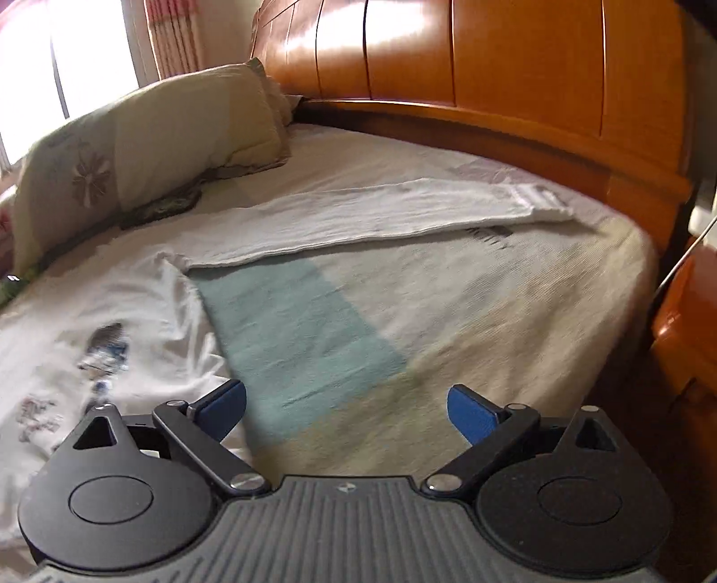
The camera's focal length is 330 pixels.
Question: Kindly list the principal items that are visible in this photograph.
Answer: Bed, pillow, pale cloth, wooden headboard, curtain, window, gripper

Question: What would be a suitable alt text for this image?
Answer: Robot gripper facing a bed with a wooden headboard

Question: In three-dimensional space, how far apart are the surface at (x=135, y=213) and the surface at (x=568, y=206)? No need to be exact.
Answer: 27 inches.

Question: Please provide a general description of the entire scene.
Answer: The photo shows a bed with a patterned cover in muted colours, a pale cloth spread across it and a large pillow resting on top. A glossy wooden headboard stands behind it, and a bright window with a curtain is at the upper left. Two dark gripper fingers with blue pads extend into the view from the bottom.

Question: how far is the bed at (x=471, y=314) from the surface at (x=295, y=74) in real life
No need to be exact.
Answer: 42 inches.

